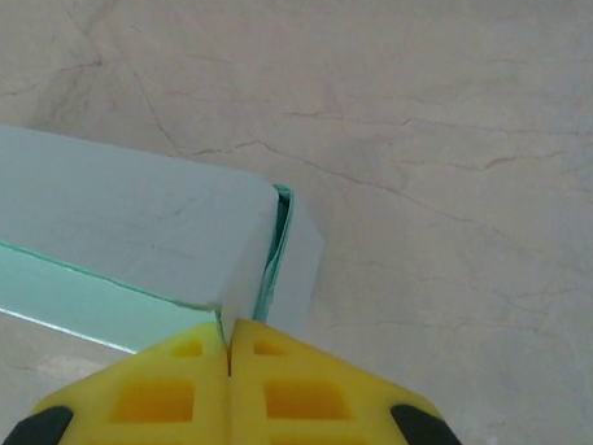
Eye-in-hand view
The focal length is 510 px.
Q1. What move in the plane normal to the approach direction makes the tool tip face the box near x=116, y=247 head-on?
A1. It needs 0.024 metres left and 0.007 metres up.

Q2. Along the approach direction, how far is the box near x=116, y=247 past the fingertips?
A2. Looks like 0.022 metres.

